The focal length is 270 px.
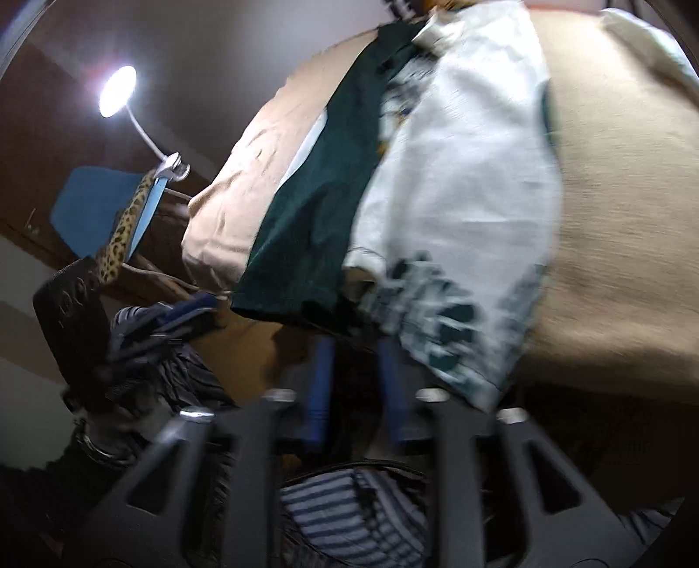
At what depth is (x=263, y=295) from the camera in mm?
169

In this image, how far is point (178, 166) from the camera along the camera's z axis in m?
0.591

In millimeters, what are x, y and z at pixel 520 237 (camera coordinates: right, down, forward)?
(83, -22, 111)

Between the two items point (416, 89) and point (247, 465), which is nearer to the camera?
point (247, 465)

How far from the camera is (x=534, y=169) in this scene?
11.1 centimetres

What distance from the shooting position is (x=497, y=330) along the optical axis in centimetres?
10.9

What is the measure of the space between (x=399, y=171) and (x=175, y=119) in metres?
1.463

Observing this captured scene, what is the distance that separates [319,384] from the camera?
0.084 m

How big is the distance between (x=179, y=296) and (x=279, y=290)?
2.475ft

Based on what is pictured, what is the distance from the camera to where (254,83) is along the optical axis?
0.715 m

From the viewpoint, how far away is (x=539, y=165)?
0.110 m

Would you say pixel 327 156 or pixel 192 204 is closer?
pixel 327 156

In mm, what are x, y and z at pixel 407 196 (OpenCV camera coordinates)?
(34, -51, 153)

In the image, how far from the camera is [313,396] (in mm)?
78

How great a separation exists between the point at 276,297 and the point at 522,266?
0.142 metres

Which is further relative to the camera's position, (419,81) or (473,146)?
(419,81)

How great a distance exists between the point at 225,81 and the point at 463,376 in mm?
1138

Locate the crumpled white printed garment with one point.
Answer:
(459, 174)
